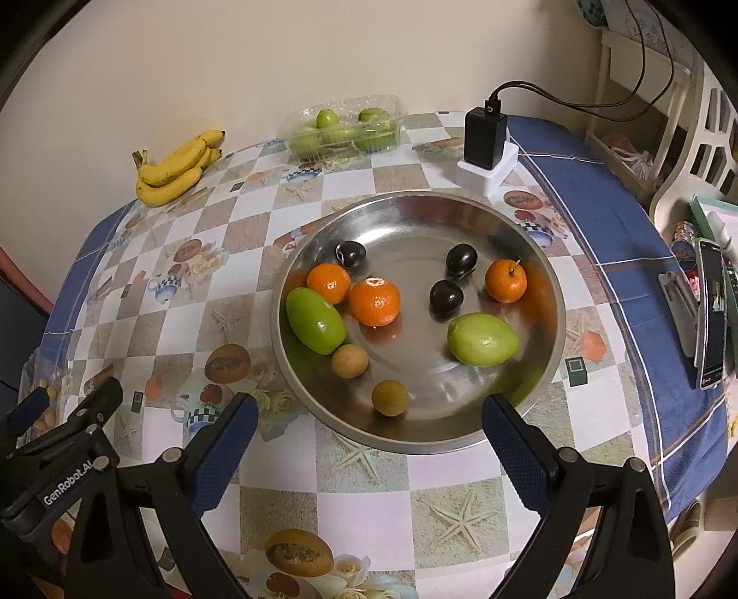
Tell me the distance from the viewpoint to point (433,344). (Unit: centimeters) 22.0
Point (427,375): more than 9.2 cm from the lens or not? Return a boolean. True
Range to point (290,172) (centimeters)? 37.1
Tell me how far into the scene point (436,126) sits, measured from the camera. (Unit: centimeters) 39.4
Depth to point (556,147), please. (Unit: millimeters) 345
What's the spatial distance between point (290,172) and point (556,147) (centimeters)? 45.4
